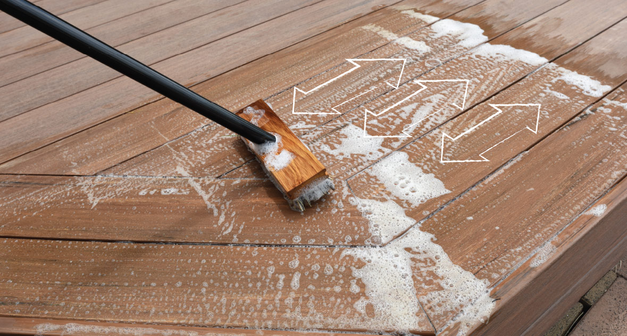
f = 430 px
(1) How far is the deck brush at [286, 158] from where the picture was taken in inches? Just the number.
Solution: 32.1
